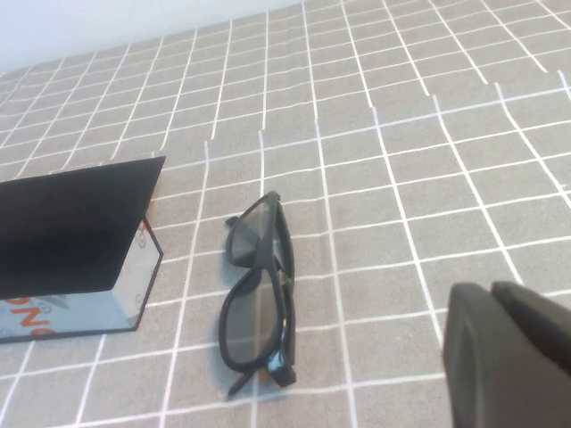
dist the point at <134, 102> to the case at <81, 308>? Roughly is fine.

35 centimeters.

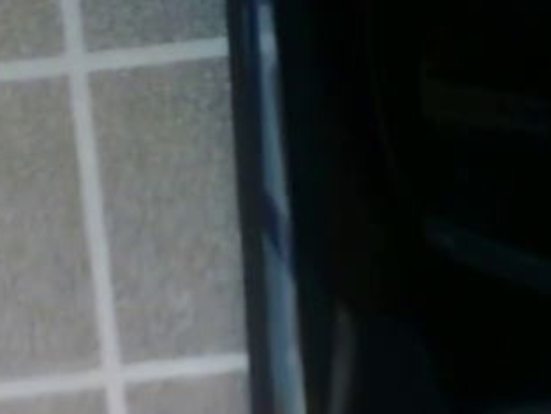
dist the point at <9, 226> to the point at <66, 7>? Roughly is fine.

3 centimeters.

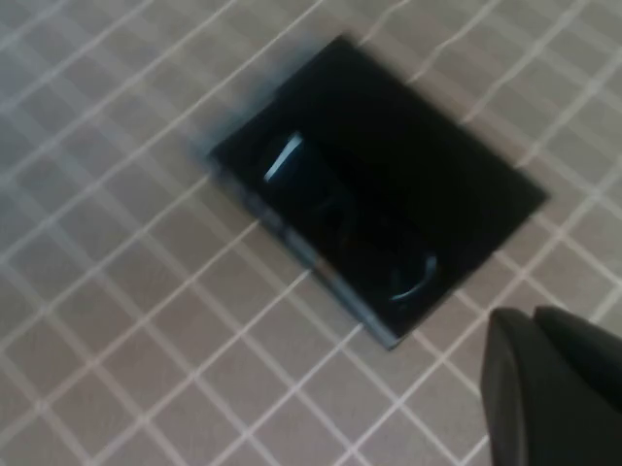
dist the point at <102, 74> to the case at <379, 185>? Roughly is fine.

22 centimeters.

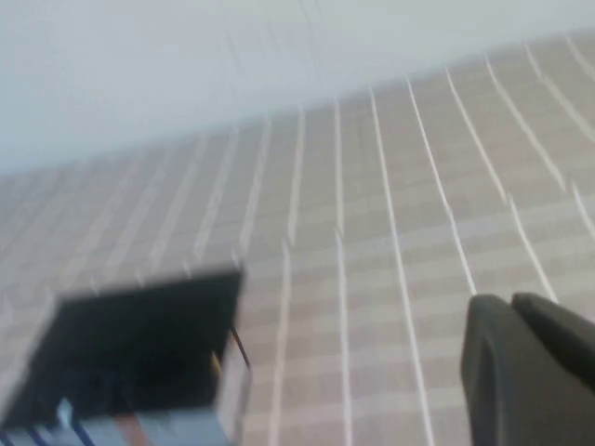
dist the case at <140, 345> to the point at <406, 212>? Roughly is fine.

28 centimeters.

